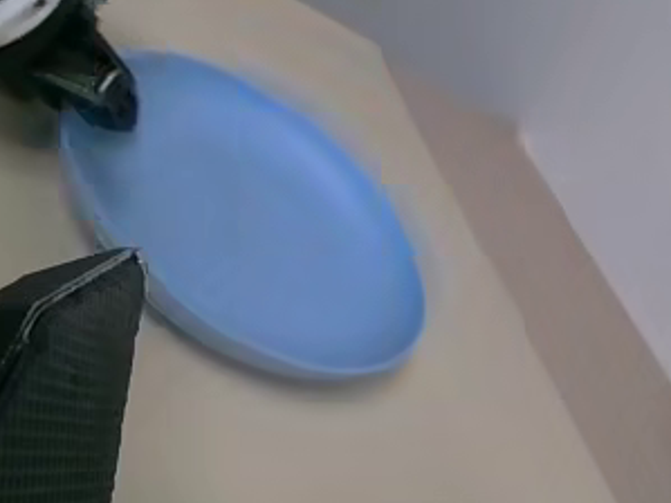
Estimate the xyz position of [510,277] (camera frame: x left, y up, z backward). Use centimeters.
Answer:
(-12.0, -1.7, -60.0)

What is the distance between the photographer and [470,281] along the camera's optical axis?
55.2 centimetres

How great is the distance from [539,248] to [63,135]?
0.426 m

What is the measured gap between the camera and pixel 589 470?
0.490 meters

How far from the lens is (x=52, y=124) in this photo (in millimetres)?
372

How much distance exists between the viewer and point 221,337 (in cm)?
34.1

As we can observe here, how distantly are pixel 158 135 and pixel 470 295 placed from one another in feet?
0.727

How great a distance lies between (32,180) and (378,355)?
0.538 feet

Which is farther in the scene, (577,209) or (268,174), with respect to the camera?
(577,209)

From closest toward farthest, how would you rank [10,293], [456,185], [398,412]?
[10,293], [398,412], [456,185]

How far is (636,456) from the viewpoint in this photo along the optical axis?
1.787ft

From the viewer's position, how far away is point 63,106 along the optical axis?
35.2 cm

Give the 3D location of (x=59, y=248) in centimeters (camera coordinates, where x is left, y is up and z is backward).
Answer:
(10.0, 0.1, -32.8)

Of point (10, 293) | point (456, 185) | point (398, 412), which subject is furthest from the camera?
point (456, 185)

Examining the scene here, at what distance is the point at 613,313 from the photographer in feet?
2.284

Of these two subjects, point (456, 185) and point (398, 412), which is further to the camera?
point (456, 185)

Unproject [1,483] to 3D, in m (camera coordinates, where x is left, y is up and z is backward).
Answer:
(0.024, -0.017, -0.067)

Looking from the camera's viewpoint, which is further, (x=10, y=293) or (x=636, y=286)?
(x=636, y=286)

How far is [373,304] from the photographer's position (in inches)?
17.11

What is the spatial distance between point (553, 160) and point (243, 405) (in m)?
0.551

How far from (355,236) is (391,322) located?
0.060 m

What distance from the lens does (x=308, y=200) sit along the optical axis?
470 millimetres

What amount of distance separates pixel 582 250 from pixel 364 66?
0.801ft
